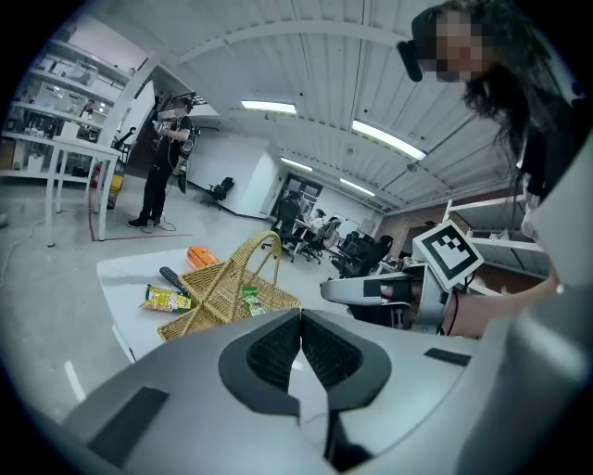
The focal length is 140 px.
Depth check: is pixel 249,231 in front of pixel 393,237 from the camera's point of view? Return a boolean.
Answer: true
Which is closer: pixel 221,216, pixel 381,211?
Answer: pixel 221,216
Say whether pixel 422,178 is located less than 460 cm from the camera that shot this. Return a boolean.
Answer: true
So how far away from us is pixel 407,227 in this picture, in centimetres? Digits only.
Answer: 332
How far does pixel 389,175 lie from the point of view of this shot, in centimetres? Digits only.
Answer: 311
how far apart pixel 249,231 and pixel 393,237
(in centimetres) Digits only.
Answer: 420
